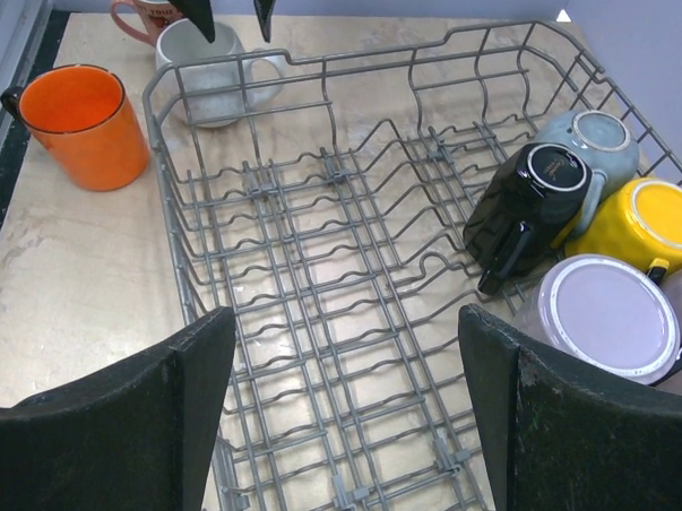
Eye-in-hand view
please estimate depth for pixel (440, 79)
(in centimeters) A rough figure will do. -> 56 centimetres
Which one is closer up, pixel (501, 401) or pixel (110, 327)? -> pixel (501, 401)
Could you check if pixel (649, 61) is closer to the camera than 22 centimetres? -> no
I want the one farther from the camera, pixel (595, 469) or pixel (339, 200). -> pixel (339, 200)
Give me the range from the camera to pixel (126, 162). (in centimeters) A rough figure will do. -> 43 centimetres
